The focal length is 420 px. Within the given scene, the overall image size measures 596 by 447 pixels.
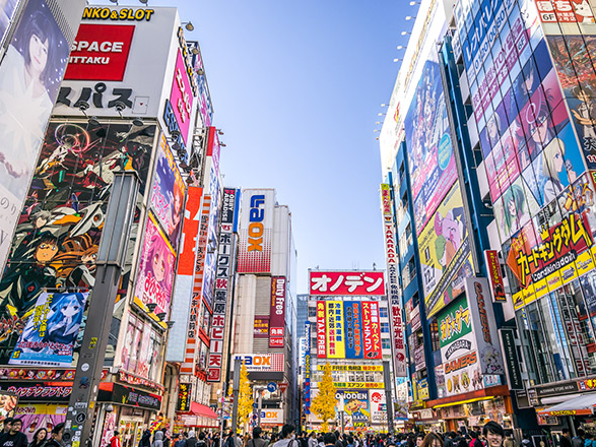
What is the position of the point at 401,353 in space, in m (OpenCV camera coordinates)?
(10.30, 12.89, 41.90)

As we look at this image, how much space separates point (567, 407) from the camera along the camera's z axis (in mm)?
15241

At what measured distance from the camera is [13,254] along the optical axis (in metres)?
21.3

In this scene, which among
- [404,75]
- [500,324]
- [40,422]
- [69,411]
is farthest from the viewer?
[404,75]

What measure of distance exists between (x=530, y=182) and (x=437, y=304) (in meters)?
14.8

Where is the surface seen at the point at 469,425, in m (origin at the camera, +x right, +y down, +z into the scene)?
(11.34, 13.33, 27.88)

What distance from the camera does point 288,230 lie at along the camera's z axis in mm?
77798

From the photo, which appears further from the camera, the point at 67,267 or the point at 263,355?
the point at 263,355

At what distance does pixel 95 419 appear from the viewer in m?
18.8

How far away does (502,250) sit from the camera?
2440 centimetres

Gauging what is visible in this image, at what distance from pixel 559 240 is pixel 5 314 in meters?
25.8

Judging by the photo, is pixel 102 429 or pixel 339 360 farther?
pixel 339 360

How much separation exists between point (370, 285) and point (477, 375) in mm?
46893

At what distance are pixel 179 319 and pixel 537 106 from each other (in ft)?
85.0

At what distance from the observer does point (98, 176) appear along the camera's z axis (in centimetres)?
2375

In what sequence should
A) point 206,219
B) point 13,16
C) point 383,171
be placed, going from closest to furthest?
point 13,16
point 206,219
point 383,171

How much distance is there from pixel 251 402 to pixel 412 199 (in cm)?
3214

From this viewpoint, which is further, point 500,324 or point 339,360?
point 339,360

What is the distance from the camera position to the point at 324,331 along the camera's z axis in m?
67.2

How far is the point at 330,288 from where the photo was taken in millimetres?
71064

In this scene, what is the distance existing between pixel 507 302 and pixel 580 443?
13.6 m

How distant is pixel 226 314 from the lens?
5047cm

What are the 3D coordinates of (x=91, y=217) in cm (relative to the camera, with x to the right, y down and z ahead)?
(-1117, -30, 2261)
